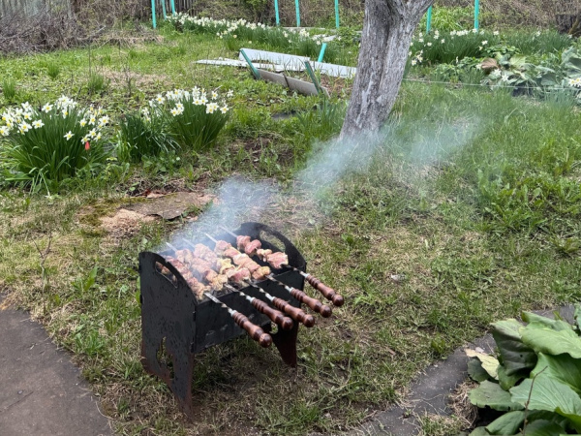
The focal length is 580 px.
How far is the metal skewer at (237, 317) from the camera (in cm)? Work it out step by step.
Edge pixels: (207, 292), (271, 345)
Physical span ≈ 28.6 cm
Span in pixels = √((271 − 207)² + (345 − 292)²) = 83 px
Distance = focal length × physical span ÷ span in pixels = 580 × 28.6 ÷ 83 = 199.9 cm
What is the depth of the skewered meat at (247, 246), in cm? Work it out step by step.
Edge pixels: (236, 244), (261, 244)
Physical span ≈ 11.4 cm
Span in pixels = 261 − 236 = 25 px
Distance = focal length × physical span ÷ span in pixels = 580 × 11.4 ÷ 25 = 264.5 cm
